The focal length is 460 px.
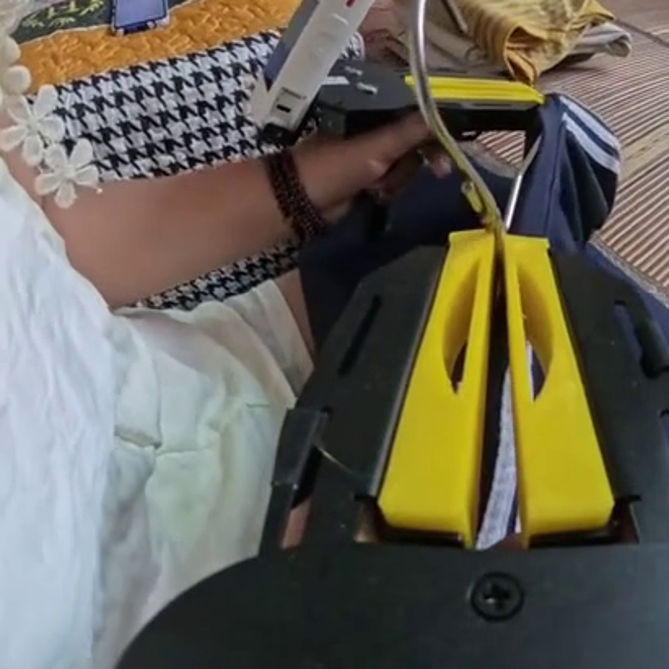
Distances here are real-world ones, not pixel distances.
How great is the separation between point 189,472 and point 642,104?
0.82 meters

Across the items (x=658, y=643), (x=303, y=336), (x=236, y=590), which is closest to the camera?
(x=658, y=643)

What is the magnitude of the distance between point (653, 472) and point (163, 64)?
27.29 inches

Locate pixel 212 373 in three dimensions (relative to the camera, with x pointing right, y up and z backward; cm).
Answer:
(-8.8, -2.8, -33.3)

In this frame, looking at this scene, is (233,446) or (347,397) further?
(233,446)

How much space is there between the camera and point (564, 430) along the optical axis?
6.6 cm

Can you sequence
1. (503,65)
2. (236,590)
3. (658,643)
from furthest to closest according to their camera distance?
(503,65) → (236,590) → (658,643)

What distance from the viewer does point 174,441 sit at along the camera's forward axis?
27.8cm

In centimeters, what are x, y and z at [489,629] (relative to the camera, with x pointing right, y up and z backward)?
(1.5, -3.5, -4.7)

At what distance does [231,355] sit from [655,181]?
0.58m

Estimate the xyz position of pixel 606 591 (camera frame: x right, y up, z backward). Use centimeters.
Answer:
(2.9, -3.3, -4.4)

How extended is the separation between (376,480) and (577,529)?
0.101ft

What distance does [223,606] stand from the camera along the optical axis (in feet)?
0.19

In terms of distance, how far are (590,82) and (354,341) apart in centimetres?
84.1

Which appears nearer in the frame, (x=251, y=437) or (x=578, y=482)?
(x=578, y=482)

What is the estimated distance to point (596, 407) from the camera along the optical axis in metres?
0.07

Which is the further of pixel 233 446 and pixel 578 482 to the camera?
pixel 233 446

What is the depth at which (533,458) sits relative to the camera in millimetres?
65

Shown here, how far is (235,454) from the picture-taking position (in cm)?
29.4

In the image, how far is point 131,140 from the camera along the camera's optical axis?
1.901ft

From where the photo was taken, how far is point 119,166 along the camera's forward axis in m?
0.59

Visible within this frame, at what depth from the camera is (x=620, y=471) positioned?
58mm

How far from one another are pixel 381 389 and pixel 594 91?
0.81 m
